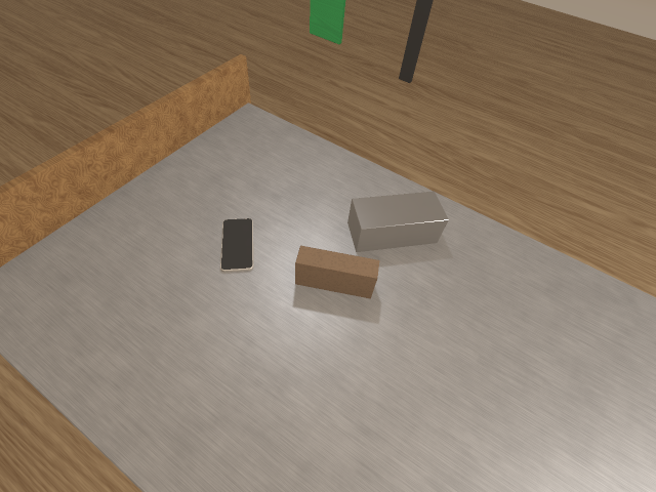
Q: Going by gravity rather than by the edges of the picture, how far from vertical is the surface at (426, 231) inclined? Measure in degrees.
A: 0 degrees
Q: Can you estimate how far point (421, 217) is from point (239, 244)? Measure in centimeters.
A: 41 cm
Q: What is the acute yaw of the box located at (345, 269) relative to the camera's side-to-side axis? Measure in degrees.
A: 10 degrees
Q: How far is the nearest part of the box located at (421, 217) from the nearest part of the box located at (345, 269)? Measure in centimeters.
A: 7 cm
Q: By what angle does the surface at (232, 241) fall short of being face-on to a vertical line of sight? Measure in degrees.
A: 0 degrees
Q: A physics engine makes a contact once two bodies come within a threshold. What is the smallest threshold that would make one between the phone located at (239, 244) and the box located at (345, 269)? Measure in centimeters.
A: 10 cm
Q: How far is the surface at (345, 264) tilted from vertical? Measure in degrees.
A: 90 degrees
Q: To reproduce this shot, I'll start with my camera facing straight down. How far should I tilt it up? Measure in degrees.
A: 37 degrees
